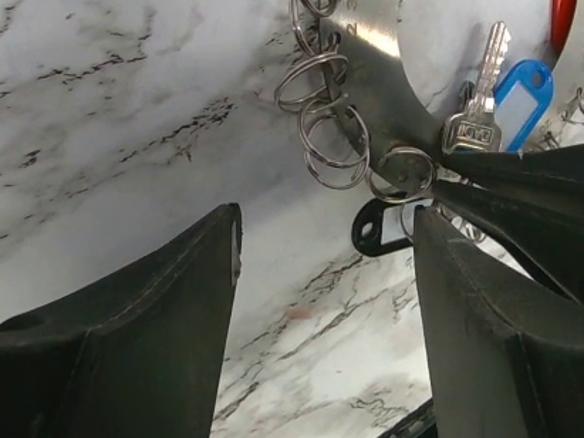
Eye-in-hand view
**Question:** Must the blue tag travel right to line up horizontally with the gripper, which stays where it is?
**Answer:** no

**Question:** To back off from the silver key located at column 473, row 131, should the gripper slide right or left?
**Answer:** left

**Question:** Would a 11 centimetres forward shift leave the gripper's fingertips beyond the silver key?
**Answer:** yes

